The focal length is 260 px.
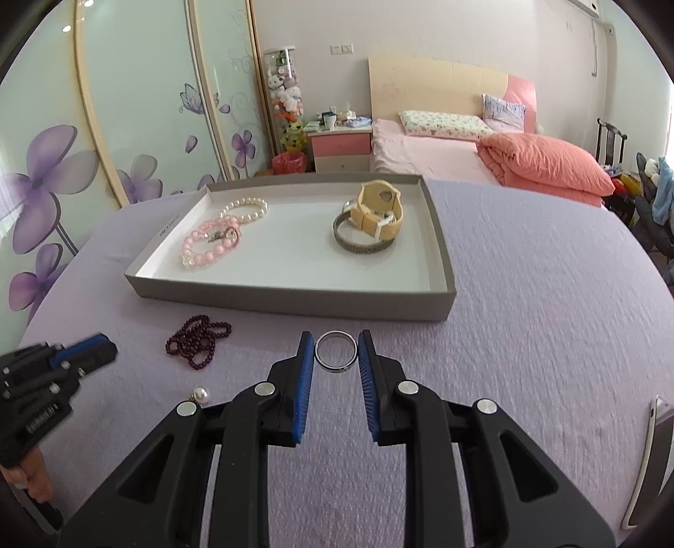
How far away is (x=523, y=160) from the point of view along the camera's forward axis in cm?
81.1

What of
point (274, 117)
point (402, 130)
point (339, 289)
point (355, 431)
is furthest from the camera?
point (274, 117)

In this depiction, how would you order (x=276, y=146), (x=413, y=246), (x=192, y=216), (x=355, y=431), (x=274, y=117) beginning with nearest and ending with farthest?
(x=355, y=431) → (x=413, y=246) → (x=192, y=216) → (x=274, y=117) → (x=276, y=146)

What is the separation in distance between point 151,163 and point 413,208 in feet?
3.65

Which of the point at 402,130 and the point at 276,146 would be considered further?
the point at 276,146

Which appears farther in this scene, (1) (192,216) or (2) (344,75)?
(2) (344,75)

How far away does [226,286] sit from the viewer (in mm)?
191

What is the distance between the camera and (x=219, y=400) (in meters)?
0.16

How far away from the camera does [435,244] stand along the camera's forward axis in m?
0.23

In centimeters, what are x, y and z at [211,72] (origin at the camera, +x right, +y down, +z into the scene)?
(-73.3, -118.6, 104.8)

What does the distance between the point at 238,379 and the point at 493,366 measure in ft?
0.62

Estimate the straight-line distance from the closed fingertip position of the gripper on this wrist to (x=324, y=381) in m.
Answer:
0.05

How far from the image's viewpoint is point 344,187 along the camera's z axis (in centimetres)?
33.7

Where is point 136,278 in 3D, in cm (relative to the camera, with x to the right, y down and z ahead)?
(-20.9, 0.4, 21.4)

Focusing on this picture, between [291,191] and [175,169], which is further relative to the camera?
[175,169]

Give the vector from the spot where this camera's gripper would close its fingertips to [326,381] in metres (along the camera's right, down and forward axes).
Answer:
(-0.008, 0.037, 0.038)

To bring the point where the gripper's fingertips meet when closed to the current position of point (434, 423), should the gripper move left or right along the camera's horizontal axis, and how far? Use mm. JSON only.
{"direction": "right", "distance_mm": 26}

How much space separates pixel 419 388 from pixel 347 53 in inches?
89.36

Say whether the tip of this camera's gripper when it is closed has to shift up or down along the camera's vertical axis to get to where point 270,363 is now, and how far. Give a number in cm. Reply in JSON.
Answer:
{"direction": "down", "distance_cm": 3.0}

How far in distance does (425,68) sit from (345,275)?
2117 mm

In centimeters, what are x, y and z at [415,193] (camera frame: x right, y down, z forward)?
(10.5, -10.6, 31.7)

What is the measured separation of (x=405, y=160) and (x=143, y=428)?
1374 mm

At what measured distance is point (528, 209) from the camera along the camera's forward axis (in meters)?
0.30

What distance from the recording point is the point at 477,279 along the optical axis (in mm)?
219

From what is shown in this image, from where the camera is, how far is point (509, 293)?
0.665 feet

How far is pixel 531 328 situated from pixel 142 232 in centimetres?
54.7

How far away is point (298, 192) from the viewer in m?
0.35
